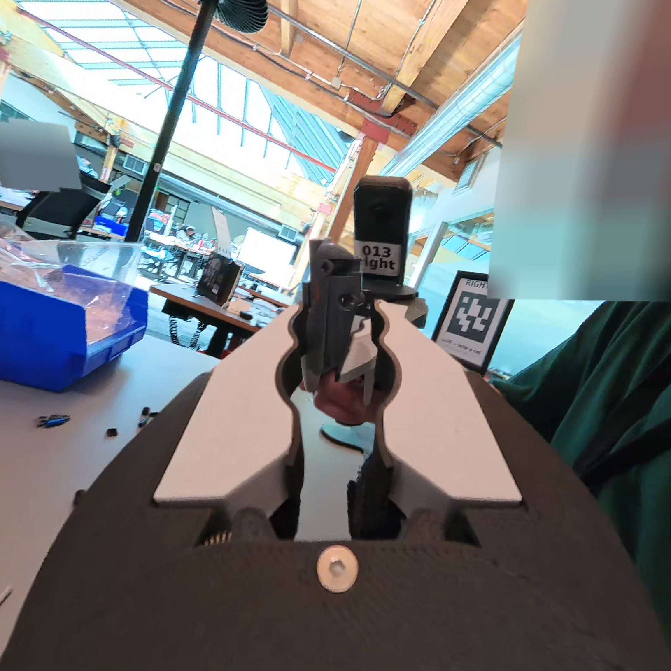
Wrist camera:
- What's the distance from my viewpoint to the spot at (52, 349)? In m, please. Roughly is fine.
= 0.34
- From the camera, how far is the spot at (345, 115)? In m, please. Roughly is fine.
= 3.94
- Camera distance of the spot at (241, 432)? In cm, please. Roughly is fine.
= 8
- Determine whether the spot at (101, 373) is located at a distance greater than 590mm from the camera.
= No.
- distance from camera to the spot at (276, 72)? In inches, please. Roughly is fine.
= 148
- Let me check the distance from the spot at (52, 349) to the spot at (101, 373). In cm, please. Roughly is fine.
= 10
